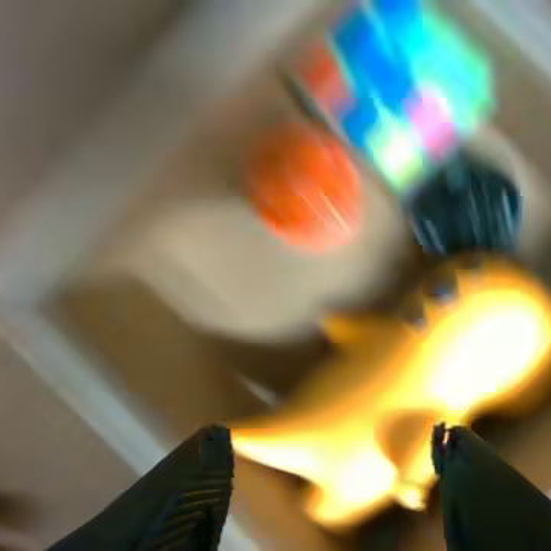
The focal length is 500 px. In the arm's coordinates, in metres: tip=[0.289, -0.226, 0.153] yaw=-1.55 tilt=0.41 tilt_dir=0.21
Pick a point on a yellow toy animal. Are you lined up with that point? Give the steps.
Yellow toy animal: at (452, 361)
Where the gripper would land: (349, 335)
Gap right in the image ≈ 0.041 m
Gap up in the image ≈ -0.004 m
Image right, in the arm's axes = (cos(yaw), sin(yaw)) = (cos(-1.55), sin(-1.55)) = (0.021, -1.000)
Image up, in the arm's axes = (-sin(yaw), cos(yaw)) = (1.000, 0.021)
Move = gap right * image right + gap up * image up = 0.041 * (0.021, -1.000) + (-0.004) * (1.000, 0.021) = (-0.003, -0.041) m
Goal = tip + move = (0.289, -0.226) + (-0.003, -0.041) = (0.286, -0.267) m
Distance to move = sqrt((-0.003)^2 + (-0.041)^2) = 0.041 m
Lined up (within 0.02 m)? 0.041 >= 0.02, so no
